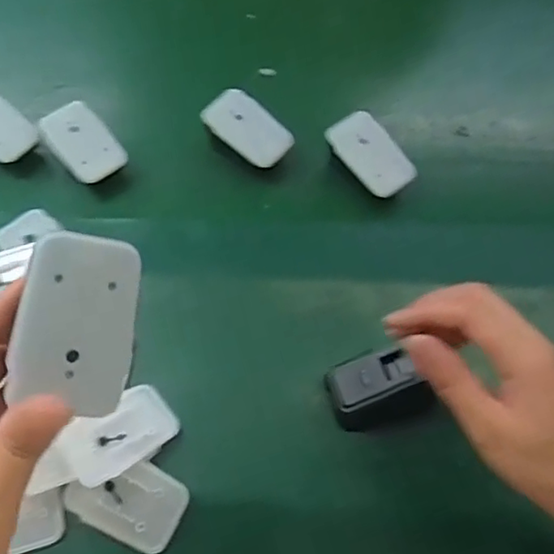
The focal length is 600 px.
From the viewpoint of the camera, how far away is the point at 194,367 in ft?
1.507

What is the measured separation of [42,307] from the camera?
0.225 meters

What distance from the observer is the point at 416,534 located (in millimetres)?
404

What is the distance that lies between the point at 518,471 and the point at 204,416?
8.94 inches

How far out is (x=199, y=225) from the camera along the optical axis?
472 mm

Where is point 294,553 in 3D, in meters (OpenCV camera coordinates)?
(0.012, 0.191, 0.428)

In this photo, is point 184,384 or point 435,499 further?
point 184,384

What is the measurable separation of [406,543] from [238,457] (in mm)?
127

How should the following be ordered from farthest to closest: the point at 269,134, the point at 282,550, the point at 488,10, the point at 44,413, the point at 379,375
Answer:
1. the point at 488,10
2. the point at 269,134
3. the point at 282,550
4. the point at 379,375
5. the point at 44,413

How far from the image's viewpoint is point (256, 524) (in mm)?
436

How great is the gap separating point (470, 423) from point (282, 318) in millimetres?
180

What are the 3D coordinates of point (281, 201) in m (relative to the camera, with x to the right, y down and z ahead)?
(0.004, -0.062, 0.495)

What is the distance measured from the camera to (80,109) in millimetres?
477

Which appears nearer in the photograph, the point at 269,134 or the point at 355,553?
the point at 355,553

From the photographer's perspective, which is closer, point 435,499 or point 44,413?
point 44,413

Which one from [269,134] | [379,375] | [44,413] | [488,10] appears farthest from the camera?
[488,10]

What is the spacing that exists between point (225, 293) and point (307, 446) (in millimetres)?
127

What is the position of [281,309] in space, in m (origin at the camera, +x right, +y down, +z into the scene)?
(0.003, 0.024, 0.460)

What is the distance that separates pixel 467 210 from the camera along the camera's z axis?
0.486 meters

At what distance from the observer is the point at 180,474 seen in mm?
442

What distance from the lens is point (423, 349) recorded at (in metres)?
0.317

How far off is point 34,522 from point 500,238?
387 millimetres

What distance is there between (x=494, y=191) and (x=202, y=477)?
12.41 inches
